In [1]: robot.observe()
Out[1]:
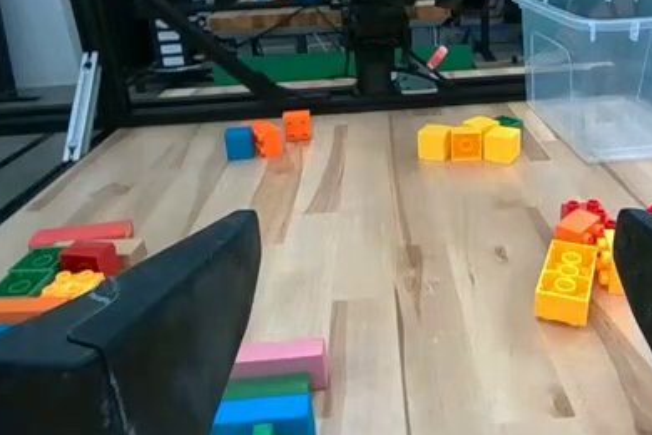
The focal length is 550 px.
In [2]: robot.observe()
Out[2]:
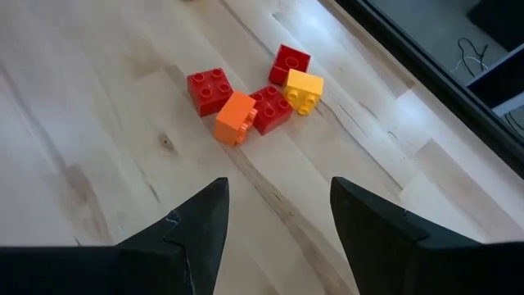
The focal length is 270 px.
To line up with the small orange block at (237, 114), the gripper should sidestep left.
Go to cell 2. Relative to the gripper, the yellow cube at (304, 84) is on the right.
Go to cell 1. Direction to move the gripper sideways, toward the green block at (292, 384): left.
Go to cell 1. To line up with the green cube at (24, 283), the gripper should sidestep left.
